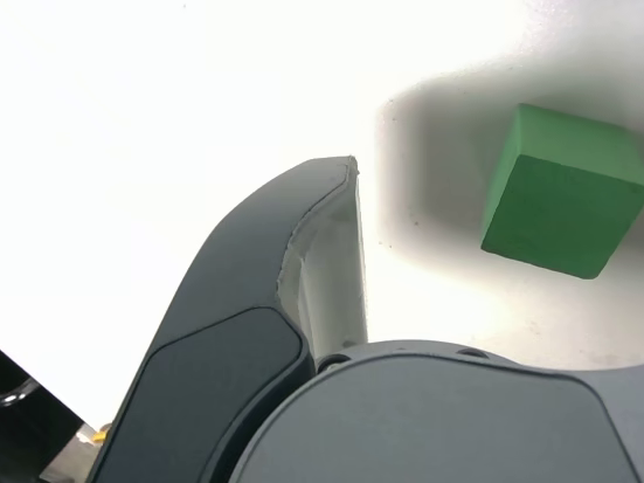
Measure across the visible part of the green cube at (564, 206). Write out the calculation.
Real span ≈ 5.3 cm
Edge pixels: (548, 268), (588, 120)
Apparent span = √((588 - 548)² + (268 - 120)²) = 153 px
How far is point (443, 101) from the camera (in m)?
0.173
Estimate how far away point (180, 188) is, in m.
0.240
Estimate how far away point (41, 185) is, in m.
0.273
